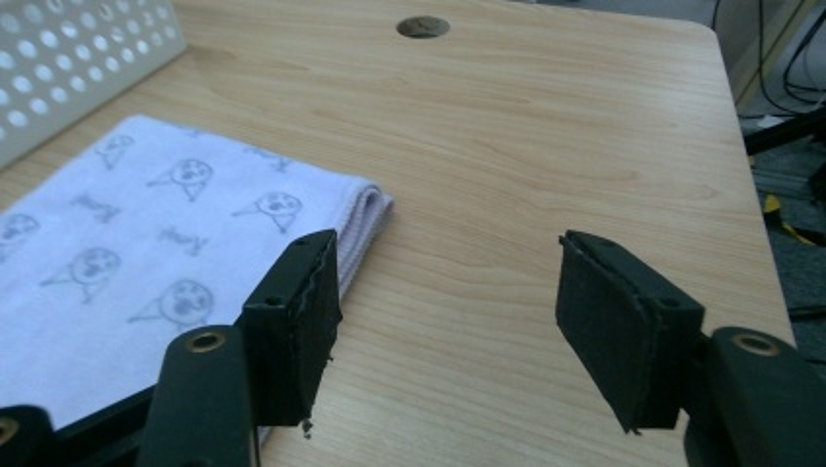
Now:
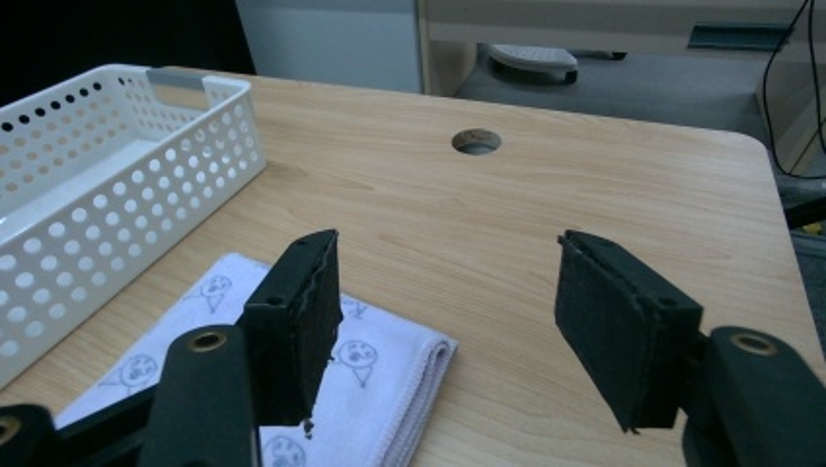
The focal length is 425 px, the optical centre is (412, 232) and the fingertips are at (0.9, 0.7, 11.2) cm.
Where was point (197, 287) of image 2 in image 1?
[94, 147]
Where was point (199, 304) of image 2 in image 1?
[94, 163]
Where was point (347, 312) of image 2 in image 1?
[268, 167]
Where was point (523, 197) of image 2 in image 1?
[470, 75]
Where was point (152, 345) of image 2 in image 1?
[36, 204]
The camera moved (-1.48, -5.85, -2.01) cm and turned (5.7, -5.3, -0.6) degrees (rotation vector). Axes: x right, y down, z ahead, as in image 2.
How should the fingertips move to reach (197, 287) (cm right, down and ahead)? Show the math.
In image 1: (94, 147)
Lens distortion: small
Without the rotation = (94, 147) rotated by (-5.7, 5.3, 0.6) degrees = (156, 191)
Parallax in y = 191 - 287 = -96 px
Pixels from centre = 191 - 232 = -41 px
Depth = (focal length * move down - pixels from centre * move ahead) / parallax = (425 * (-5.85) - (-41) * (-2.01)) / (-96) = (-2486.25 - 82.41) / (-96) = -2568.66 / (-96) = 26.8 cm
Right of the camera = (x - centre x) * depth / focal length = (197 - 412) * 26.8 / 425 = -13.6 cm
Down from the camera = (y - centre y) * depth / focal length = (287 - 232) * 26.8 / 425 = 3.5 cm
From the fingertips = (right, down, depth) - fingertips = (-13.6, 3.5, 26.8) - (0.9, 0.7, 11.2) = (-14.5, 2.8, 15.6) cm
Between the fingers? no
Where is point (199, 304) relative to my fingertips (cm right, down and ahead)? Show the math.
In image 1: (94, 163)
Lens distortion: small
Without the rotation = (94, 163) rotated by (-5.7, 5.3, 0.6) degrees = (155, 206)
Parallax in y = 206 - 304 = -98 px
Pixels from centre = 206 - 232 = -26 px
Depth = (focal length * move down - pixels from centre * move ahead) / parallax = (425 * (-5.85) - (-26) * (-2.01)) / (-98) = (-2486.25 - 52.26) / (-98) = -2538.51 / (-98) = 25.9 cm
Right of the camera = (x - centre x) * depth / focal length = (199 - 412) * 25.9 / 425 = -13.0 cm
Down from the camera = (y - centre y) * depth / focal length = (304 - 232) * 25.9 / 425 = 4.4 cm
From the fingertips = (right, down, depth) - fingertips = (-13.0, 4.4, 25.9) - (0.9, 0.7, 11.2) = (-13.9, 3.7, 14.7) cm
Between the fingers? no
